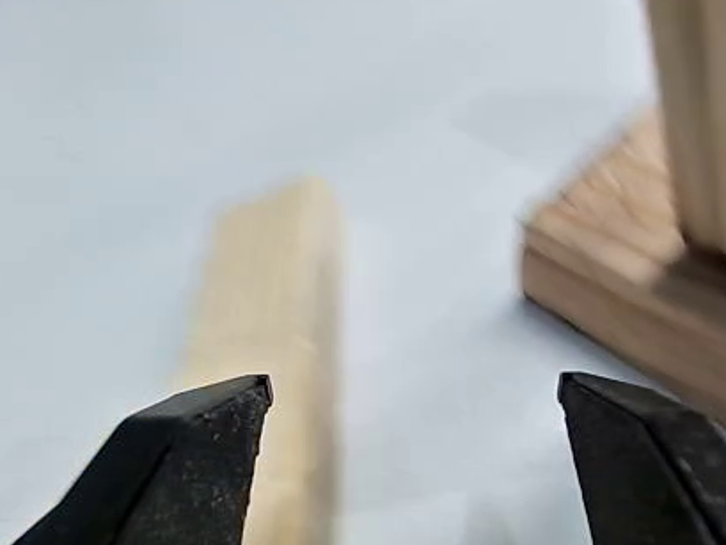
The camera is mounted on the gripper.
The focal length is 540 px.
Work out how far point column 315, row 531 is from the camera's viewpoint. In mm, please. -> That's 107 mm.
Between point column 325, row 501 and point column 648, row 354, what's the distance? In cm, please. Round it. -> Looks like 8 cm.
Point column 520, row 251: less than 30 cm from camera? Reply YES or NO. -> YES
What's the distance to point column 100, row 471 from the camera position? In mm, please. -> About 63 mm from the camera.
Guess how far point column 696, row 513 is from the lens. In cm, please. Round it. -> Depth: 5 cm.
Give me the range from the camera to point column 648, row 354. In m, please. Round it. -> 0.11 m.
